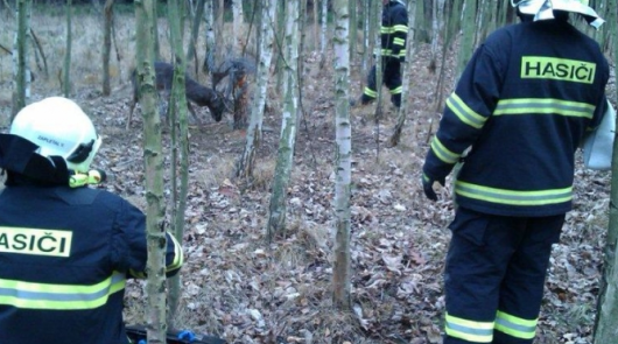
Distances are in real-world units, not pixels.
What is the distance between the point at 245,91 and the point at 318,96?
2.74 m

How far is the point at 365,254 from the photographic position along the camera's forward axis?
5.23 m

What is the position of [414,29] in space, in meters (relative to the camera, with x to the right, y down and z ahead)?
(1.54, -2.07, 8.90)

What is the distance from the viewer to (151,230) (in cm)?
222

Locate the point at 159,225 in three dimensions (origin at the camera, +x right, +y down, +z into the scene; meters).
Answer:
(-0.54, 0.19, 2.23)

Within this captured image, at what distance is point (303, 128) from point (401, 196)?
3.55 meters

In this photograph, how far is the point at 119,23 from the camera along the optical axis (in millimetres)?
19651

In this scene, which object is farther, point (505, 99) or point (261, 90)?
point (261, 90)

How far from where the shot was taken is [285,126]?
18.3 feet

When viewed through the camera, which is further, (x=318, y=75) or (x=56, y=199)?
(x=318, y=75)

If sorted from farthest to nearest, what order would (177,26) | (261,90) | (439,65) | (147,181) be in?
(439,65) → (261,90) → (177,26) → (147,181)

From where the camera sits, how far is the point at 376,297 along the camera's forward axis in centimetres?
444

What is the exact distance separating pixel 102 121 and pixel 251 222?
5619 mm

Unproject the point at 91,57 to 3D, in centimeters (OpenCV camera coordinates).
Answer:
(-554, -291, 1554)

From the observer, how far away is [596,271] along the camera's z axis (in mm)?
4886

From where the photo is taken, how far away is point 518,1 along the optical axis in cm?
299

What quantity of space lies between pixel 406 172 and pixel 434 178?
4.57 metres

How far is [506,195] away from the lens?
9.61 ft

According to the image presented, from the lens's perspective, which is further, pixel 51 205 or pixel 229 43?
pixel 229 43

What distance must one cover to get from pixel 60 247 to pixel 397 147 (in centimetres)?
683

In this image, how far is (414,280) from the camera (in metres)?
4.72

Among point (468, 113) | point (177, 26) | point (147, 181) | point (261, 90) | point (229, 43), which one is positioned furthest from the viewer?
point (229, 43)

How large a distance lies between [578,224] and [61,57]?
1342 centimetres
